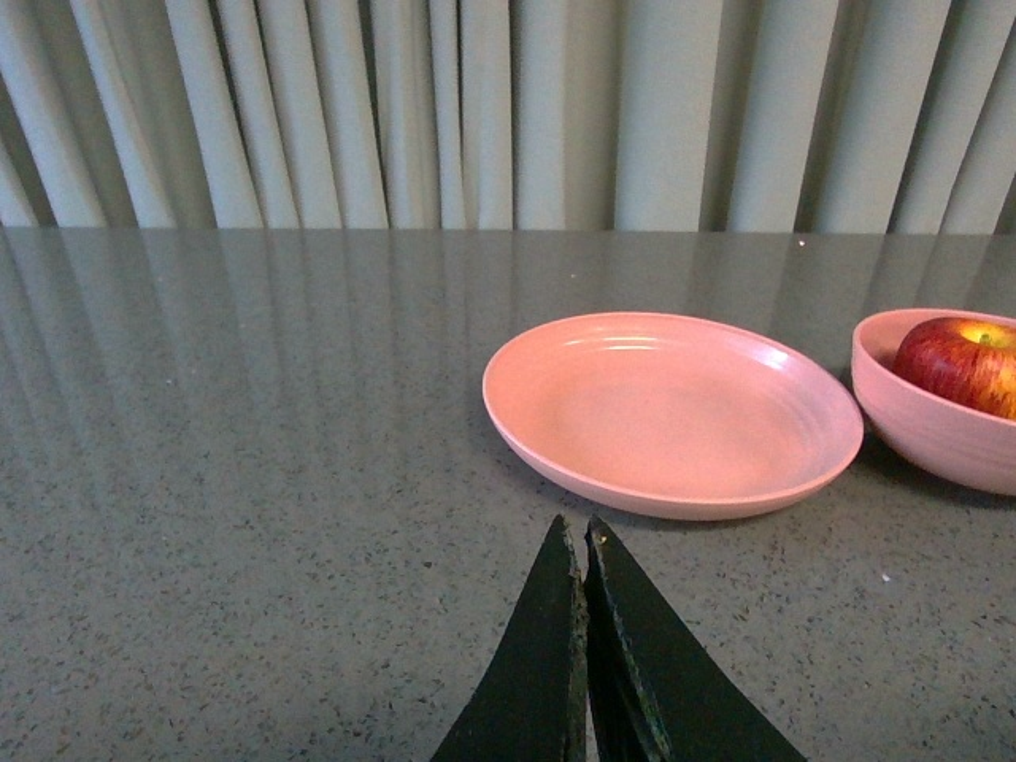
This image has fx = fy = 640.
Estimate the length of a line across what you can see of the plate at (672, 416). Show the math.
True span ≈ 18.2 cm
Edge pixels: (483, 385), (858, 447)
Apparent span = √((858 - 483)² + (447 - 385)²) = 380 px
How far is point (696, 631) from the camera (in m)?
0.233
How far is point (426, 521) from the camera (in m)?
0.285
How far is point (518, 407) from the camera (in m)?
0.346
